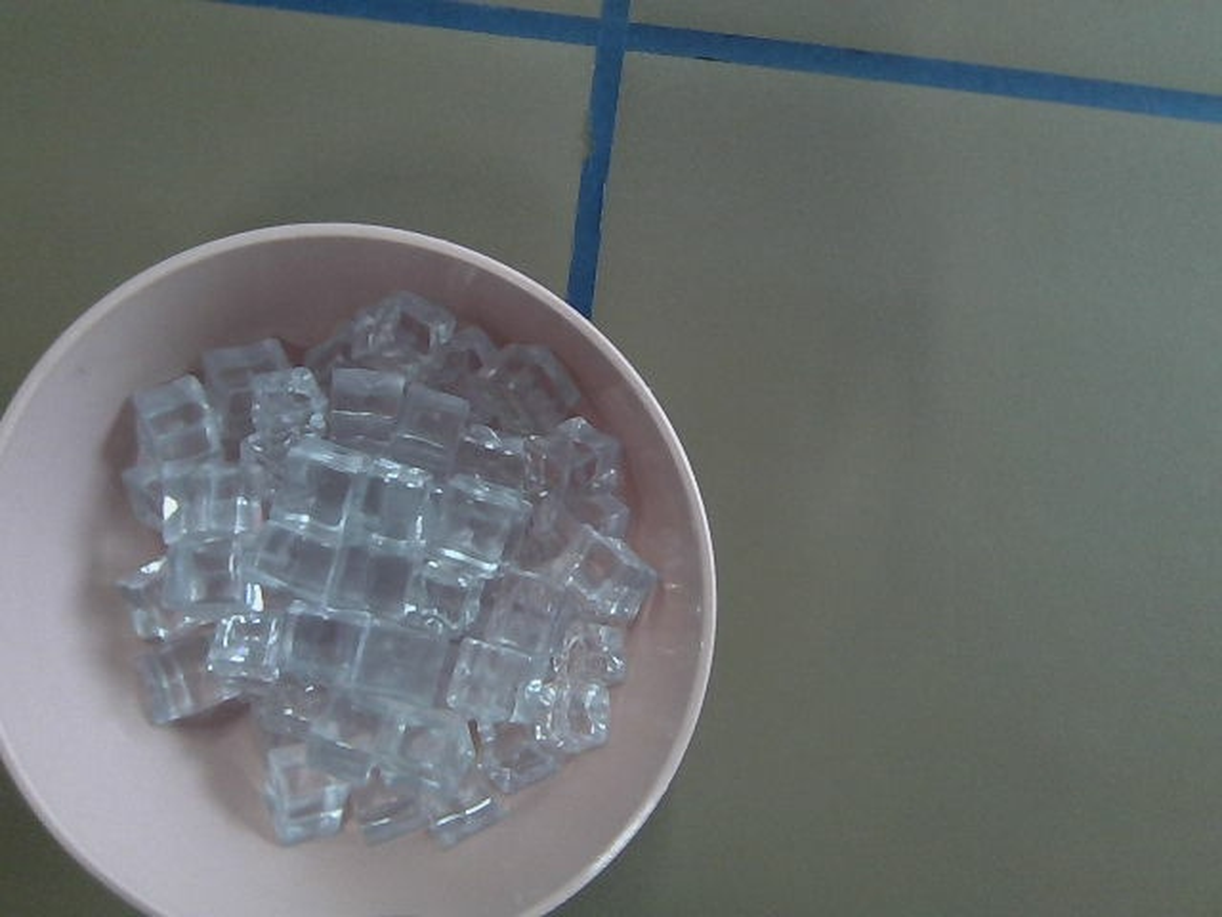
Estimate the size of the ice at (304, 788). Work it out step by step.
True size ≈ 3.1 cm
Edges: (294, 745), (317, 837)
Apparent size = √((317 - 294)² + (837 - 745)²) = 95 px
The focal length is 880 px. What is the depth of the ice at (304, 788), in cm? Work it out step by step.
Distance = focal length · true size / apparent size = 880 · 3.1 / 95 = 28.7 cm
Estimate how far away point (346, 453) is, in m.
0.272
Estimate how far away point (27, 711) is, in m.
0.246
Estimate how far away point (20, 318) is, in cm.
32.8
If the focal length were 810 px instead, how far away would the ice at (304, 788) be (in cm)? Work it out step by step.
Distance = focal length · true size / apparent size = 810 · 3.1 / 95 = 26.4 cm
